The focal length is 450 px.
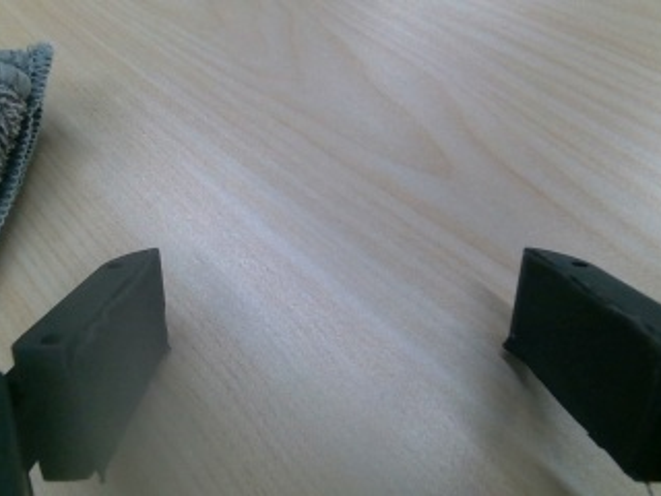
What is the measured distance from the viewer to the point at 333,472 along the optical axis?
0.090m

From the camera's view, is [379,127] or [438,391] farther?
[379,127]

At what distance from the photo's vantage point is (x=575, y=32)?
0.161 m

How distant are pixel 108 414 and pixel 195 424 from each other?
0.097 ft

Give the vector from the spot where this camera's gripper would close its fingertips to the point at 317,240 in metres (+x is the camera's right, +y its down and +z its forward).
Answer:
(-0.004, -0.008, 0.003)

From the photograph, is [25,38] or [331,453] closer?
[331,453]

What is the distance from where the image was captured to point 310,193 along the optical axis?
0.402 ft

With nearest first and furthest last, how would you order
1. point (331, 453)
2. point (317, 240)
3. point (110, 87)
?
point (331, 453)
point (317, 240)
point (110, 87)

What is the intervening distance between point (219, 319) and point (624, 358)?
7.7cm

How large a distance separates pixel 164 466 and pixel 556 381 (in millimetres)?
76

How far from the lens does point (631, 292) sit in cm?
7.4

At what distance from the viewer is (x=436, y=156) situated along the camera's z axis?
13.1cm

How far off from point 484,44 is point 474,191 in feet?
0.206

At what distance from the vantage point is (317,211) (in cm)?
12.0

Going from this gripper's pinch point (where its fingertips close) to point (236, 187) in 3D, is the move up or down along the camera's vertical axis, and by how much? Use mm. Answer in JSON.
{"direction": "up", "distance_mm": 23}

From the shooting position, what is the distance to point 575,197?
0.127 m

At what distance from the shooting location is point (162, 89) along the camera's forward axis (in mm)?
139

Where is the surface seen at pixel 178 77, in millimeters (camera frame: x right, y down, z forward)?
(-49, -55, 142)

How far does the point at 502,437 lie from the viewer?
3.76 inches

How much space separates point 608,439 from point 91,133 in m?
0.142

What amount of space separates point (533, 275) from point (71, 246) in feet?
0.351

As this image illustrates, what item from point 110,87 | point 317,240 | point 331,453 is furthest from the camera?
point 110,87

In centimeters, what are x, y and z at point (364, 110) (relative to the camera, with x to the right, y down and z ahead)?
(1.0, -4.2, 13.9)

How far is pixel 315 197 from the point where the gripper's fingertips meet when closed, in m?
0.023

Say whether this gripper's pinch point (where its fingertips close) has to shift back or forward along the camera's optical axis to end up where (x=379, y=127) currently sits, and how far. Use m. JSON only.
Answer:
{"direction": "forward", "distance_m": 0.023}

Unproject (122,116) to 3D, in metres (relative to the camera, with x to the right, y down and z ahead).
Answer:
(-0.063, -0.040, 0.133)
